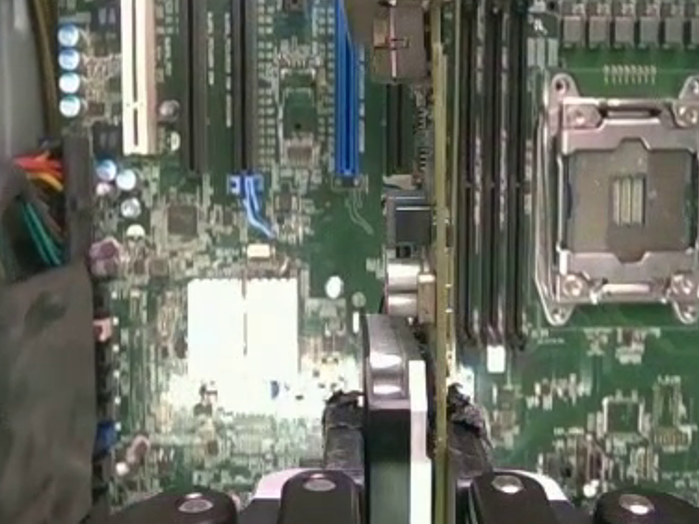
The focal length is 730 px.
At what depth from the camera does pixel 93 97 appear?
290 millimetres

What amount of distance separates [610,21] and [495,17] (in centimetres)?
4.8

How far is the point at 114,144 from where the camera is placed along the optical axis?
11.36 inches

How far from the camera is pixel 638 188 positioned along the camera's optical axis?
297mm

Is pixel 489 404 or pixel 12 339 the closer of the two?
pixel 12 339

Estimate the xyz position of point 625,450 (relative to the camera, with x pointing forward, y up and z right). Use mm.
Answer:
(316, -80, 118)

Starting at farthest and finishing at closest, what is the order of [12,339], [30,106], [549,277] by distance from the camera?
[549,277] > [30,106] > [12,339]

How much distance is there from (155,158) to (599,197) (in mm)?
181

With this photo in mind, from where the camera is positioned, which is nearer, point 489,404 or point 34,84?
point 34,84

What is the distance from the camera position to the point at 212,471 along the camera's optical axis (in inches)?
12.45

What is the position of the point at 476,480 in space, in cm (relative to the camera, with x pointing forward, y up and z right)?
(11.5, -3.3, 2.0)

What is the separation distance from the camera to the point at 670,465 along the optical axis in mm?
318

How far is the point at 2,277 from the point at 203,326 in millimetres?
87

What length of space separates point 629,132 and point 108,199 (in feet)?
0.692

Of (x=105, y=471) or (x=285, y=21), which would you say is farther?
(x=105, y=471)

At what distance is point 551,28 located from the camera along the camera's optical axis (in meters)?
0.288

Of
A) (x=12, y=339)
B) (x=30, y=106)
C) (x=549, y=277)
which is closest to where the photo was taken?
(x=12, y=339)

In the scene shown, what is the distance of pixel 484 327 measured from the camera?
0.304 m

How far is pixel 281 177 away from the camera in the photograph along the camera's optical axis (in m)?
0.297

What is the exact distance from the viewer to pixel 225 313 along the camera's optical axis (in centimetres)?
30.0

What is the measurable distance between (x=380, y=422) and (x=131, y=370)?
0.200 m

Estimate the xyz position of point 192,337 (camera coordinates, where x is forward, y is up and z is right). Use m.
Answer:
(0.301, -0.030, -0.063)

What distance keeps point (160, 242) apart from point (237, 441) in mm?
89
